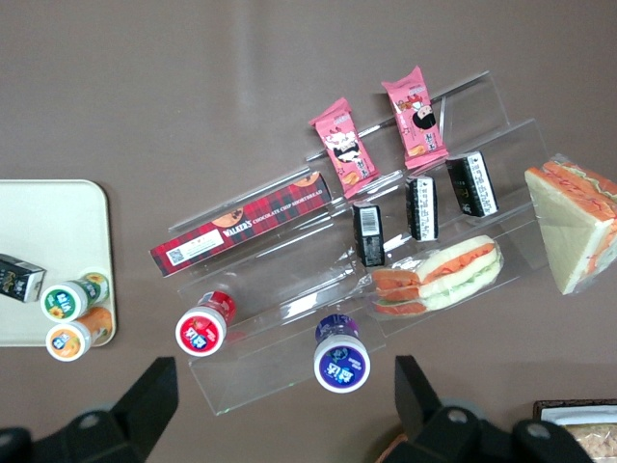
Operator: How much greater is the camera distance to pixel (493, 138) than to pixel (246, 212)?
A. 4.7cm B. 9.4cm C. 19.1cm
Robot: B.
Operator: Camera-to-pixel (576, 157) range?
A. 91.0cm B. 147.8cm C. 56.1cm
Robot: C.
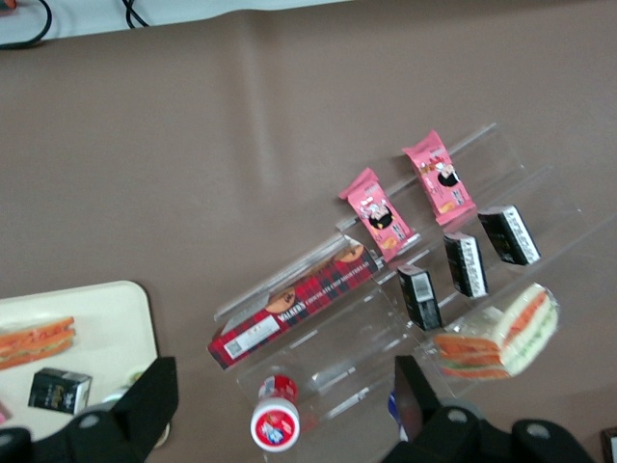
Operator: Camera-to-pixel (102, 377) range?
A. 26.3cm B. 57.1cm
Robot: B.
